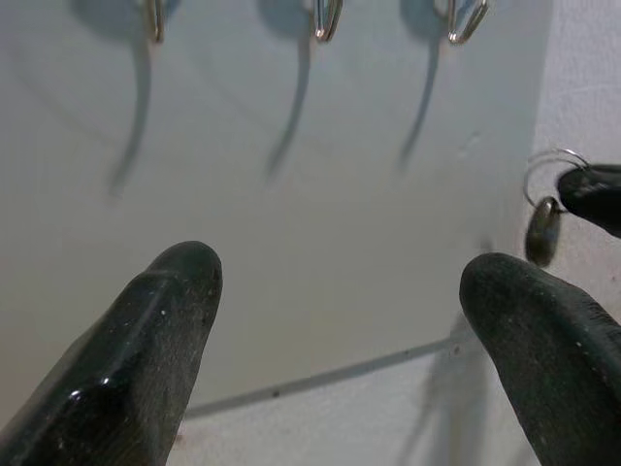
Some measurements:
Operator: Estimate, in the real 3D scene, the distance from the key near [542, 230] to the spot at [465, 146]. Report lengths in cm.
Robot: 8.3 centimetres.
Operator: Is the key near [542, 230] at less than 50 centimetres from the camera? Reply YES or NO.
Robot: YES.
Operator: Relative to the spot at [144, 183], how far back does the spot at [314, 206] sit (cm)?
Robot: 2.7 centimetres.
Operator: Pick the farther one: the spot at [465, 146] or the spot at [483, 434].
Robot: The spot at [483, 434].
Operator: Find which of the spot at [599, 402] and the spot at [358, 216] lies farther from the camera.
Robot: The spot at [358, 216].
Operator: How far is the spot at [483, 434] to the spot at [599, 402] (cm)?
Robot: 26.1 centimetres.
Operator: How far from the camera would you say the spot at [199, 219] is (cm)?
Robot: 15.7 centimetres.
